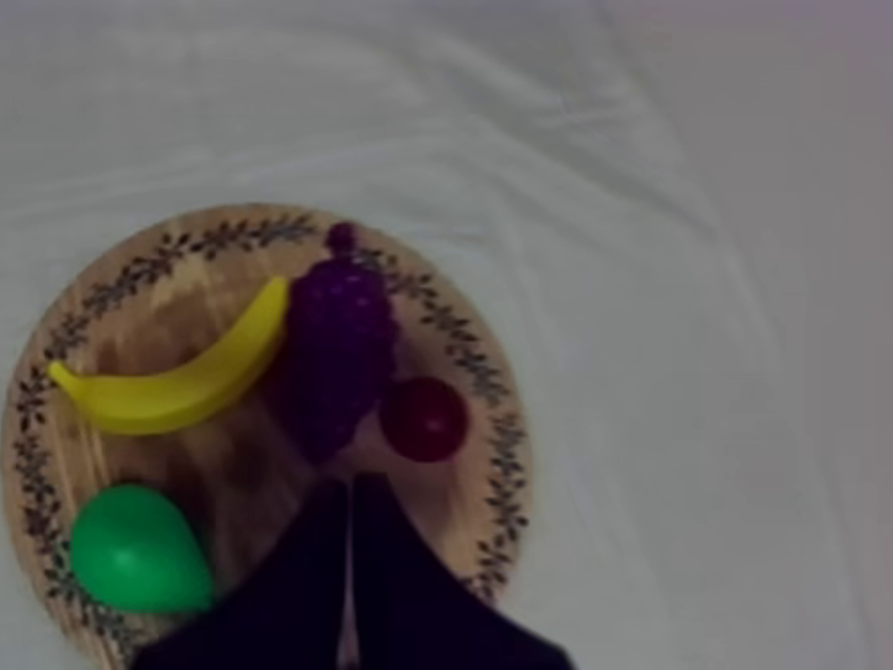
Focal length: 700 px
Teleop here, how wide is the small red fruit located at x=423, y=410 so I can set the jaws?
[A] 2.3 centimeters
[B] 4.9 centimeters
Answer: [B] 4.9 centimeters
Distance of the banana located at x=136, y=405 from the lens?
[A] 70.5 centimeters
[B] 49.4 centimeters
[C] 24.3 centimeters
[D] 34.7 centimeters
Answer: [D] 34.7 centimeters
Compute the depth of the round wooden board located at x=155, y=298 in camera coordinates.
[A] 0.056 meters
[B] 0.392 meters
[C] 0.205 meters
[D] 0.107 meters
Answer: [B] 0.392 meters
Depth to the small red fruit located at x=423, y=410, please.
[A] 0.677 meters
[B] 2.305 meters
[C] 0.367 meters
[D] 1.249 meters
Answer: [C] 0.367 meters
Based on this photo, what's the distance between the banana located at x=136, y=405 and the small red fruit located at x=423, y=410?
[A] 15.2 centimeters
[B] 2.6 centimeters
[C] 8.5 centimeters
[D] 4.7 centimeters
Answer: [A] 15.2 centimeters
